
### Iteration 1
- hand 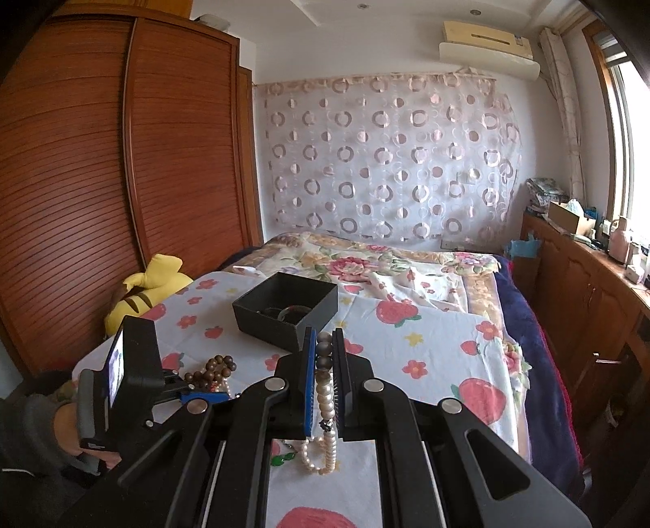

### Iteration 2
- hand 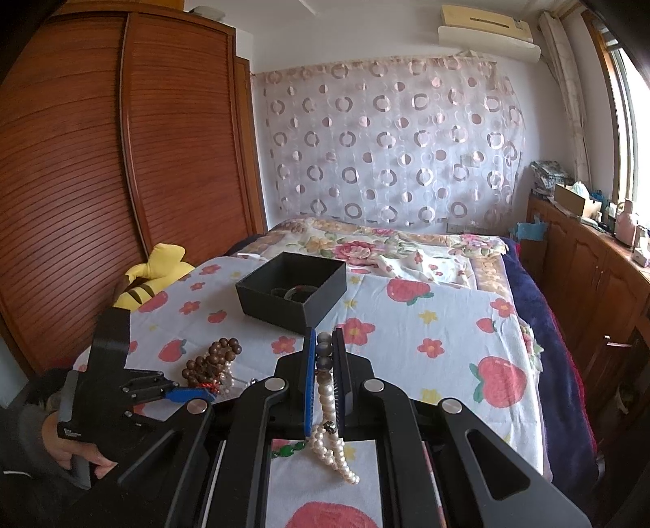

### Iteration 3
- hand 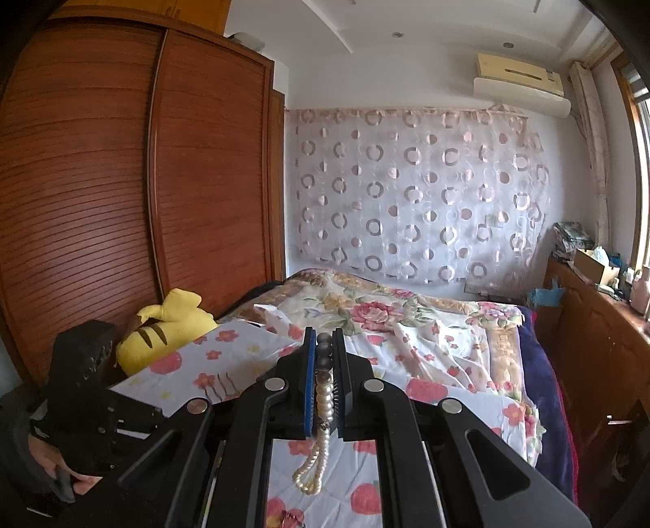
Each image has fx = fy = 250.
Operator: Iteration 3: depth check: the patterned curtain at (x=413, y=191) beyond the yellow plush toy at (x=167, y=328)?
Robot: Yes.
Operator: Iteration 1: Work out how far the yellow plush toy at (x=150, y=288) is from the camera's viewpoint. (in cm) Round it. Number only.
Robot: 72
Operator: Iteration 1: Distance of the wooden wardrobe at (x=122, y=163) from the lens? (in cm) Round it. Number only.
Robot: 66
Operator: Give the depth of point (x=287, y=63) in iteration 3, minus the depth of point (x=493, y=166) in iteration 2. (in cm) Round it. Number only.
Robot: 40
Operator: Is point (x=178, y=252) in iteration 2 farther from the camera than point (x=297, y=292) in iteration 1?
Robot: Yes.
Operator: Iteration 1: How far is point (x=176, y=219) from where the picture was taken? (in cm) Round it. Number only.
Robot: 98
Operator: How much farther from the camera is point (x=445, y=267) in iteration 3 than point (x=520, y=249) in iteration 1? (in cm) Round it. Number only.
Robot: 58
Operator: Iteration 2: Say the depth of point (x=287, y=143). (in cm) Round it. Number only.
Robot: 208
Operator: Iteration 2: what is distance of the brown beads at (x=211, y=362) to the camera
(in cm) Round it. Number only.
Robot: 27
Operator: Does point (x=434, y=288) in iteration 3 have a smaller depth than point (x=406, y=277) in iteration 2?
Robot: No.
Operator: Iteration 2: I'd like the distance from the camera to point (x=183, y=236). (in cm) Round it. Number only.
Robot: 102
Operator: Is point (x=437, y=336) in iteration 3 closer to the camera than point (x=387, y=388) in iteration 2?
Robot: No.
